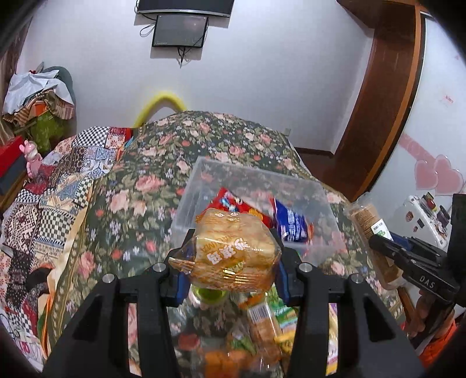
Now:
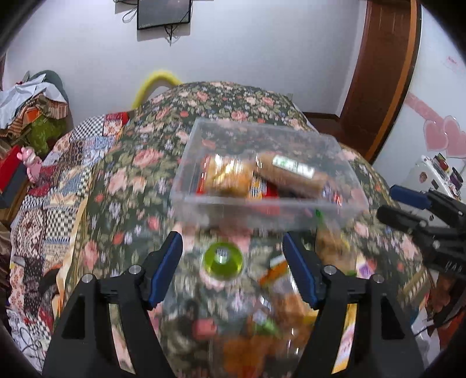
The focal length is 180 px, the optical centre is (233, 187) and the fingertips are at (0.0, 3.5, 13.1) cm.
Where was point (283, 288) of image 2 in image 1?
[259, 313]
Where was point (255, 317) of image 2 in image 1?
[233, 335]
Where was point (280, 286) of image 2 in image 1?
[256, 312]
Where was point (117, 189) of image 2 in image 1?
[119, 208]
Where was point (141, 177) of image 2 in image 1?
[142, 202]
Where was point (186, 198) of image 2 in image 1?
[184, 229]
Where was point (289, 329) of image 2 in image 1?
[263, 347]
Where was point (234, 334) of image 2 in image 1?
[214, 347]
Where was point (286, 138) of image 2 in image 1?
[278, 177]
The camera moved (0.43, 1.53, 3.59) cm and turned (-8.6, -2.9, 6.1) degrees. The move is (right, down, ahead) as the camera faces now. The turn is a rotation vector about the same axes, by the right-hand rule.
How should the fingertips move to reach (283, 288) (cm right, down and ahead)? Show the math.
Same point in image 1: (259, 313)
Lens distortion: too large to triangulate
Estimated depth ≈ 15.7 cm
Right of the camera ≈ 5.1 cm
Down from the camera ≈ 10.3 cm
From the fingertips = (right, down, depth) − fingertips = (5.1, 10.3, 15.7) − (0.0, 3.5, 13.1) = (5.1, 6.8, 2.6) cm
Would the fingertips close on that exact spot? no
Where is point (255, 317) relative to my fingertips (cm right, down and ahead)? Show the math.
Same point in image 1: (233, 335)
Lens distortion: too large to triangulate
Estimated depth ≈ 13.4 cm
Right of the camera ≈ 2.0 cm
Down from the camera ≈ 12.0 cm
From the fingertips = (right, down, depth) − fingertips = (2.0, 12.0, 13.4) − (0.0, 3.5, 13.1) = (2.0, 8.5, 0.3) cm
Would the fingertips close on that exact spot? no
